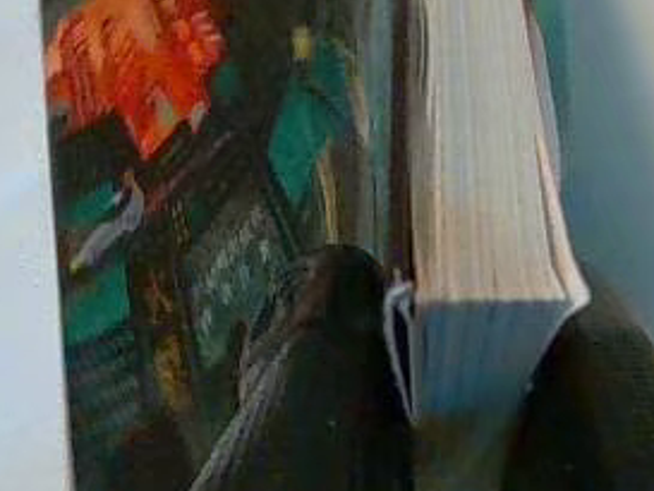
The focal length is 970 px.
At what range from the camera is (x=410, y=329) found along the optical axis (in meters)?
0.07

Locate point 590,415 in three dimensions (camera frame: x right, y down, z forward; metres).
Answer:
(0.019, 0.012, 0.069)

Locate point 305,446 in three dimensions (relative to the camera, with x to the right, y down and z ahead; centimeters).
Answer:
(-0.1, 1.4, 6.7)

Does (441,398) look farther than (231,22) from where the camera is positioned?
No

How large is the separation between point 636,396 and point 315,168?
68mm

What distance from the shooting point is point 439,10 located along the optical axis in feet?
0.31

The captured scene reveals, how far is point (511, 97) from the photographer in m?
0.09

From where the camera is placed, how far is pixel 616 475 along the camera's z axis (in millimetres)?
65

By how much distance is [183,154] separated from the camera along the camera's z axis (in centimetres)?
16.4

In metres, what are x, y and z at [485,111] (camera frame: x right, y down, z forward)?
(0.014, -0.012, 0.085)

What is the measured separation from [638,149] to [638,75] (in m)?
0.01

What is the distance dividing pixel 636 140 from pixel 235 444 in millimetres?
87

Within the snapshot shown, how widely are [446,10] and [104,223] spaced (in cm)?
10.4

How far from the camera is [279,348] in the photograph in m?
0.08

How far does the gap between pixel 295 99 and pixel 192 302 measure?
36mm

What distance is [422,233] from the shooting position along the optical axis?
0.08 metres

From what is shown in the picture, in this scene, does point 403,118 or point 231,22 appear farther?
point 231,22

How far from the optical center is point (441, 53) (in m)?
0.09

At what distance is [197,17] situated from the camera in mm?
169

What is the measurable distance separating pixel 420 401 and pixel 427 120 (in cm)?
2.4
